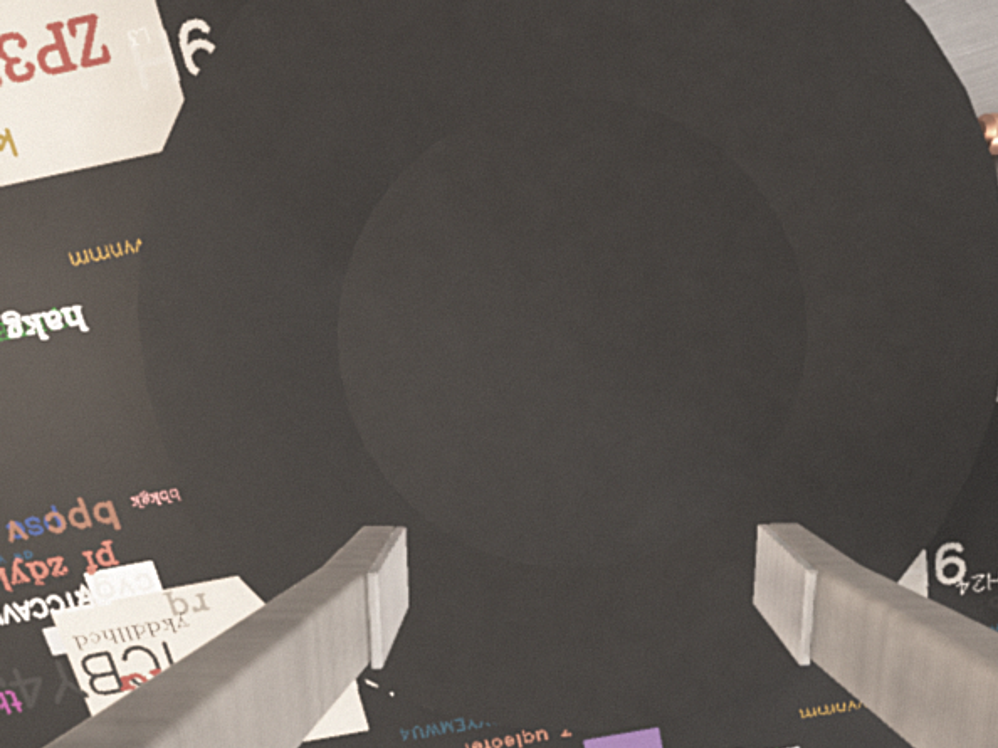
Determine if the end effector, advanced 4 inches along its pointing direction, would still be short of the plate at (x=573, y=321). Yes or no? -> No
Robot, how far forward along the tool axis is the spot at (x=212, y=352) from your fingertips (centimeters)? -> Approx. 5.2 centimeters.
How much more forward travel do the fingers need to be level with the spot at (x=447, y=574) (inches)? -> 2.3 inches from the fingertips.
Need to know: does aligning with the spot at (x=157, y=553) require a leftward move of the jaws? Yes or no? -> Yes
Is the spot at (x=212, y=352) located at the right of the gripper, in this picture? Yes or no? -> No
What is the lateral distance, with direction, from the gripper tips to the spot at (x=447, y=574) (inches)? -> Just about 1.5 inches to the left.
